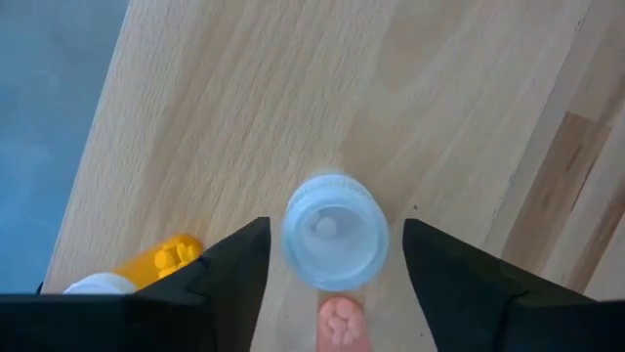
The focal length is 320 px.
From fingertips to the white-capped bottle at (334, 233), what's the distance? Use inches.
0.9in

